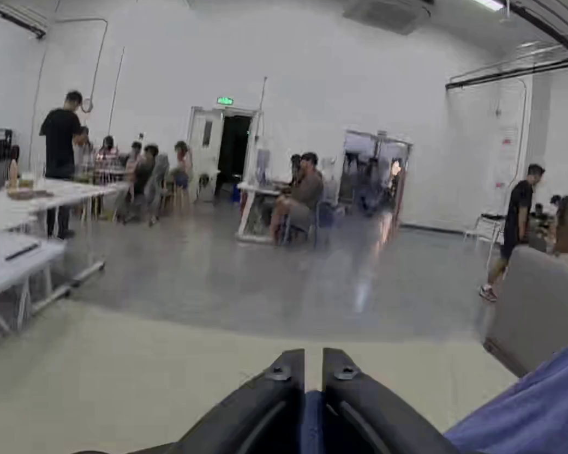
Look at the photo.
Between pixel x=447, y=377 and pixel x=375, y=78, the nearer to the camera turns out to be pixel x=447, y=377.
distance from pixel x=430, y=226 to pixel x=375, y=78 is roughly 3.96 m
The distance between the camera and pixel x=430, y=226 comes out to 7.40 m.
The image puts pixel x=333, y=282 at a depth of 3.35 m.
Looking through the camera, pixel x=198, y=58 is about 6.16 m away.
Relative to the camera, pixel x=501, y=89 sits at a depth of 6.50 m.
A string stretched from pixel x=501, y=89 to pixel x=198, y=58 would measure 7.85 m.
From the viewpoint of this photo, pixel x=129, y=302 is 2.18 m away.
